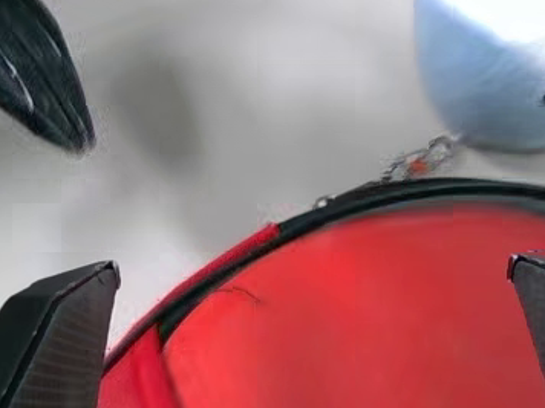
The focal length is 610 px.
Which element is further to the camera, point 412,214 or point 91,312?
point 412,214

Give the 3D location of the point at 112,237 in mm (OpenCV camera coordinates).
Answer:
(-62, 13, 233)

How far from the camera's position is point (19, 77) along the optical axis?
0.181m

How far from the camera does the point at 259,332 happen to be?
0.187 m

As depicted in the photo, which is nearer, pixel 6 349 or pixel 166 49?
pixel 6 349

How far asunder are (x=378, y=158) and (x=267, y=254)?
6.7 centimetres

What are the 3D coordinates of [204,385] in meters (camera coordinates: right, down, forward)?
(-0.021, 0.055, 0.180)

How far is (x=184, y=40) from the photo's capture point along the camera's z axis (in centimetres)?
30.4

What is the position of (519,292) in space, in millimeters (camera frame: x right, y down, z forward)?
(43, 16, 106)

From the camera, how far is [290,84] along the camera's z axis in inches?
10.96

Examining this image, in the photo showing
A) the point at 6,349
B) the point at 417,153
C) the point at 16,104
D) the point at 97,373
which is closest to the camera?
the point at 6,349

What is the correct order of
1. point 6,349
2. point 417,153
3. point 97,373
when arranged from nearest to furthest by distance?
point 6,349 < point 97,373 < point 417,153

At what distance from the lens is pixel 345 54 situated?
287mm

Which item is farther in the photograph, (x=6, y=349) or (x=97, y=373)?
(x=97, y=373)

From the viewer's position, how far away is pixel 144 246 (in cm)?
22.8

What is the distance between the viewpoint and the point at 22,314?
0.243 feet

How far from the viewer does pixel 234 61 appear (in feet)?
0.957

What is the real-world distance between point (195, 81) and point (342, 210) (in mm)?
110

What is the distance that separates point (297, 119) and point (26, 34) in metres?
0.118

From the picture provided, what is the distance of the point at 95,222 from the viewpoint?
9.37 inches

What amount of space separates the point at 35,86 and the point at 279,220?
0.098 meters

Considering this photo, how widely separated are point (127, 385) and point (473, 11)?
0.178m
